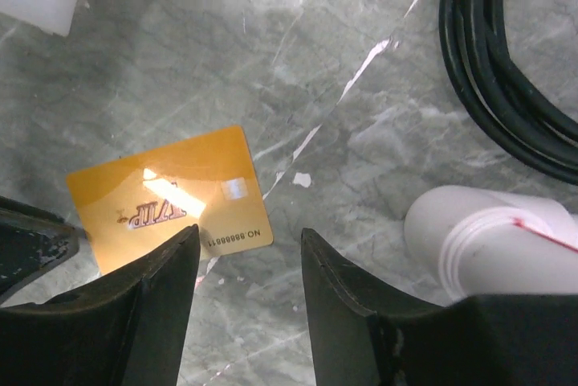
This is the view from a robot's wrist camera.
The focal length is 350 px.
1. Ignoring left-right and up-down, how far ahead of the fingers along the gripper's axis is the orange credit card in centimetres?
That'd be 1.9 centimetres.
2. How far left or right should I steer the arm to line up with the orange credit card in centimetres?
3.0 centimetres left to line up with the orange credit card.
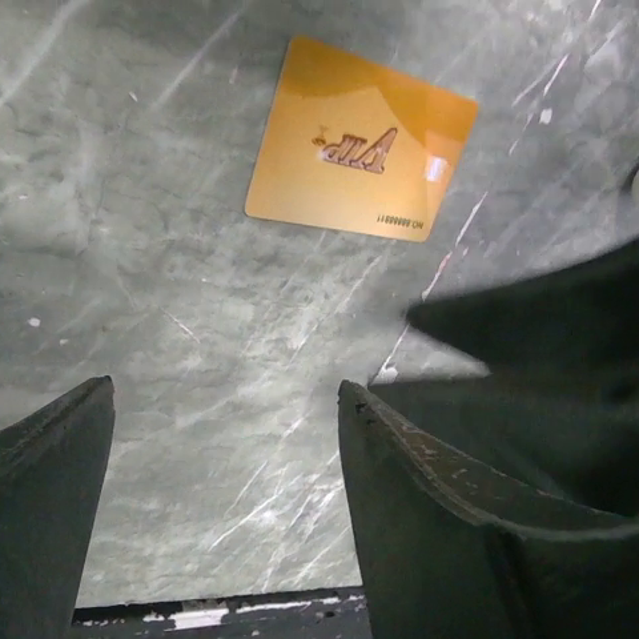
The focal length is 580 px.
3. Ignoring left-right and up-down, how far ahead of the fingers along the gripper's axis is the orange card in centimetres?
That'd be 8.8 centimetres.
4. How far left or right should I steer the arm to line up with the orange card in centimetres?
4.5 centimetres right to line up with the orange card.
